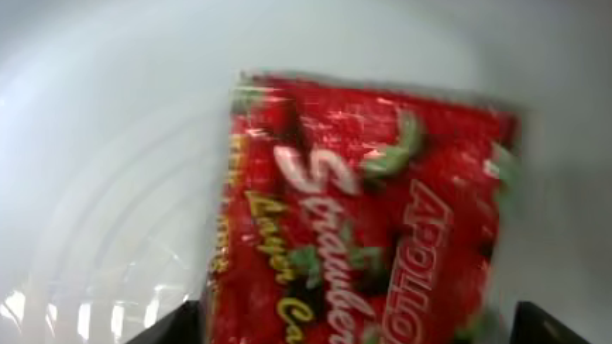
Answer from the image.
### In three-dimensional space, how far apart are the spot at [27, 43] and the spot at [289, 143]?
5.4 centimeters

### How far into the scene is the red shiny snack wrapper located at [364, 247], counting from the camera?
9.3 centimeters

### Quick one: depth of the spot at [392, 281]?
9.3 centimeters

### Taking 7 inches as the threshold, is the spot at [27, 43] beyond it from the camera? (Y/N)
N

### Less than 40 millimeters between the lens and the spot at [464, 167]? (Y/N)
N

